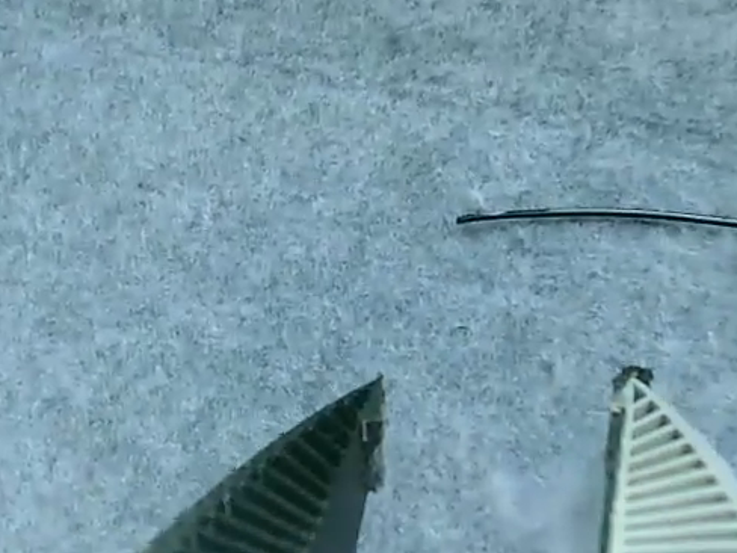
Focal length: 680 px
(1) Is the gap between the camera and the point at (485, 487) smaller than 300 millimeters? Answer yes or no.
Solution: Yes
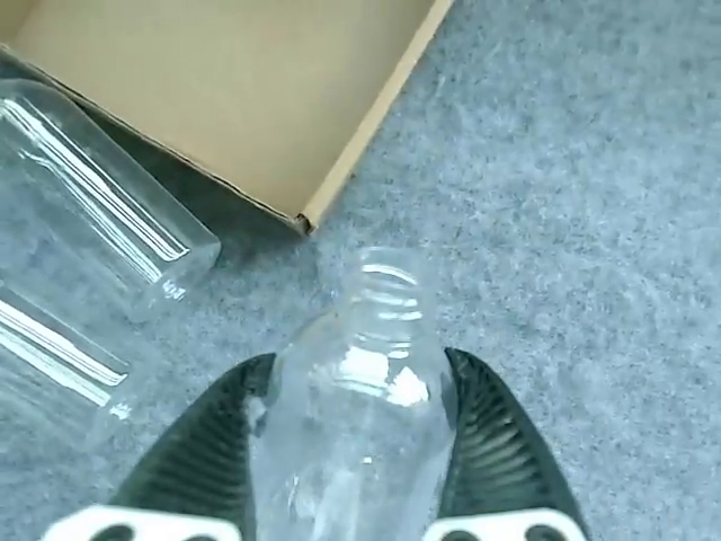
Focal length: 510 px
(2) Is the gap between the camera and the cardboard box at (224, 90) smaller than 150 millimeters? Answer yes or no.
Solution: No
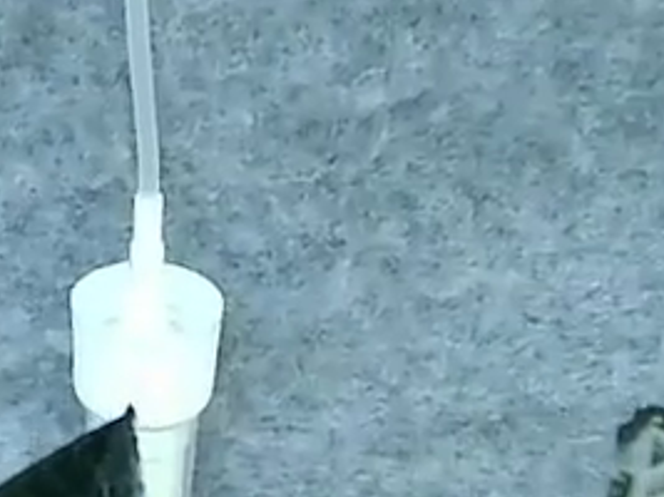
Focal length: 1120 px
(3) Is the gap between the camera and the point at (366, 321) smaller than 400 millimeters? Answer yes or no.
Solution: Yes
